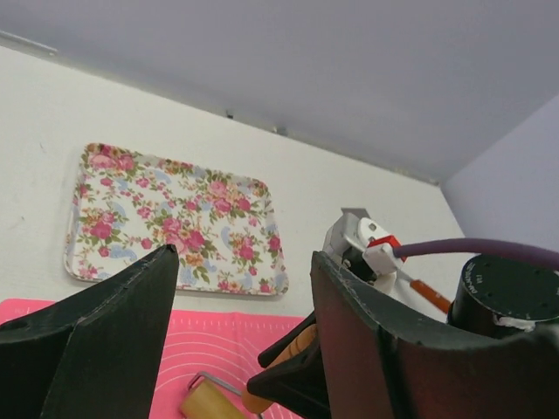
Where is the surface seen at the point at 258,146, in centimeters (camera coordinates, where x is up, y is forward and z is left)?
(12.3, 73.4, 4.1)

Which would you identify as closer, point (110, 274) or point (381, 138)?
point (110, 274)

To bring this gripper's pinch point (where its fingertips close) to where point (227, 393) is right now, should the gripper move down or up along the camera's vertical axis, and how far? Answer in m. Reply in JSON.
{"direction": "down", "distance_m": 0.191}

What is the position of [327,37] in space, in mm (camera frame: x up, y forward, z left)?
(306, 682, -85)

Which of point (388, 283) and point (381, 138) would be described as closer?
point (388, 283)

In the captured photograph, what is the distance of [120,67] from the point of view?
663 mm

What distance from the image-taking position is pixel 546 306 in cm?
21.7

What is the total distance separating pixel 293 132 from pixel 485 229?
53.1 centimetres

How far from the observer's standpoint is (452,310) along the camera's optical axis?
253 millimetres

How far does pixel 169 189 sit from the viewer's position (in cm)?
55.1

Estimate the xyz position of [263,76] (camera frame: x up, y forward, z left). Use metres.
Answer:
(0.255, 0.725, 0.032)

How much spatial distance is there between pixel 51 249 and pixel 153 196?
0.153 m

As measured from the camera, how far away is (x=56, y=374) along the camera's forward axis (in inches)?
2.36

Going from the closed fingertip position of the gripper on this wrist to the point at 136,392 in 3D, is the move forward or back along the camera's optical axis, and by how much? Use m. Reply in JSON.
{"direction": "back", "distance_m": 0.048}

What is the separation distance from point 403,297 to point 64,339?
0.686m

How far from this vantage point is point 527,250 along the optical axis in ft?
0.794

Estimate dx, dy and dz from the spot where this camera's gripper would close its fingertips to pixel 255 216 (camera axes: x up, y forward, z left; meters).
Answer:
(0.008, 0.464, 0.025)

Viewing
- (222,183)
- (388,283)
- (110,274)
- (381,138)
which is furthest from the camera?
(381,138)

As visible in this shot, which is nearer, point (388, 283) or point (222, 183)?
point (388, 283)

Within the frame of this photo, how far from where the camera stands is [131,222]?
0.487m

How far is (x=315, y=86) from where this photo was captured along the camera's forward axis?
763 millimetres

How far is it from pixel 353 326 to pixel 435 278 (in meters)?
0.755

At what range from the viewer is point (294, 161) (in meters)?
0.767

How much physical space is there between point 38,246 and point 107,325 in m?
0.405

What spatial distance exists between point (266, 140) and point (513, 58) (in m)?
0.516

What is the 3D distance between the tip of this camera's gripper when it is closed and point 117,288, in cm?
5.9

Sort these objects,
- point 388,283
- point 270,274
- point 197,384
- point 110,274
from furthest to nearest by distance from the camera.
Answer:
1. point 270,274
2. point 110,274
3. point 197,384
4. point 388,283
